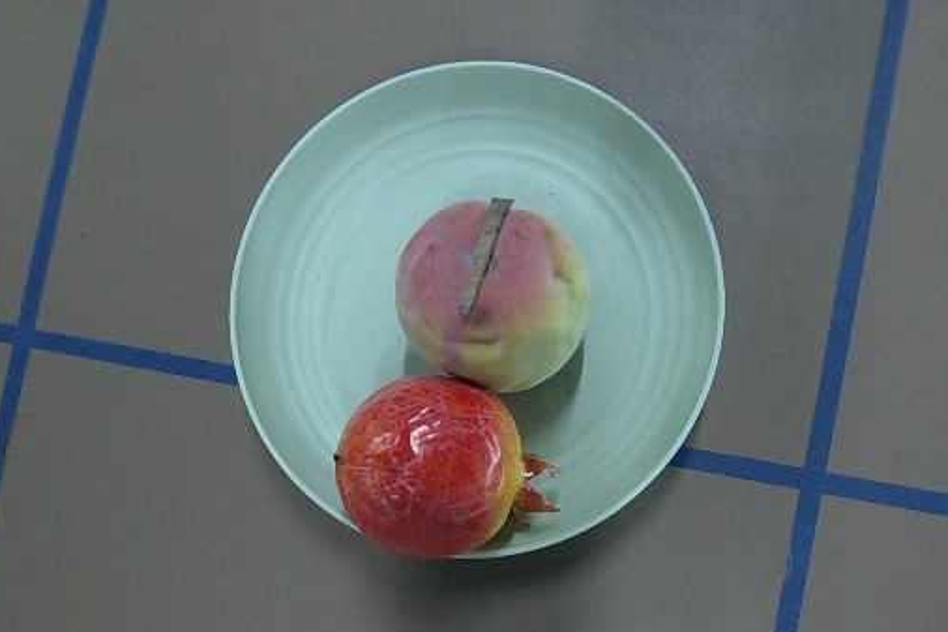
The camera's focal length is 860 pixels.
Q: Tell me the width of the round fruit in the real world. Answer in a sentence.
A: I'd put it at 8.0 cm.
